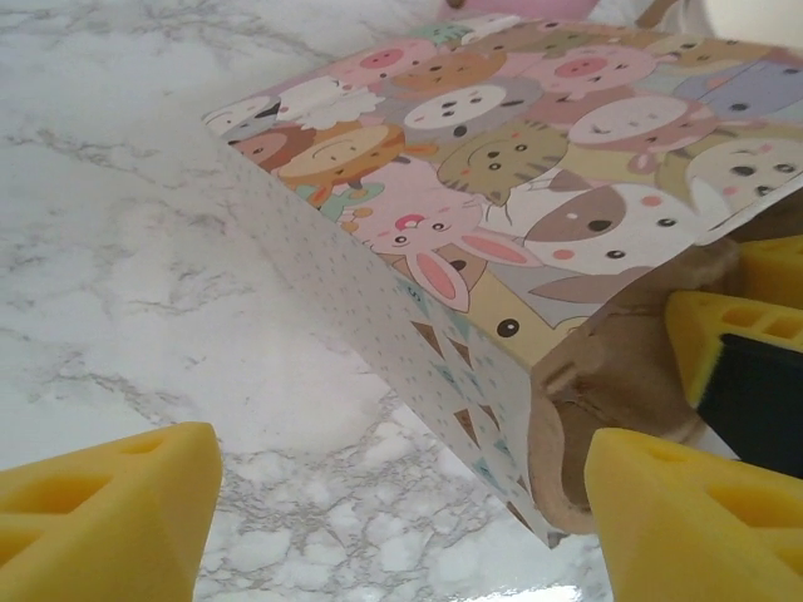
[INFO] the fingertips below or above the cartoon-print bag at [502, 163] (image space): below
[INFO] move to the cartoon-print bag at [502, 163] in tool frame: right by 4 centimeters, then up by 3 centimeters, then forward by 12 centimeters
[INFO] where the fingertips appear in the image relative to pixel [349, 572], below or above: above
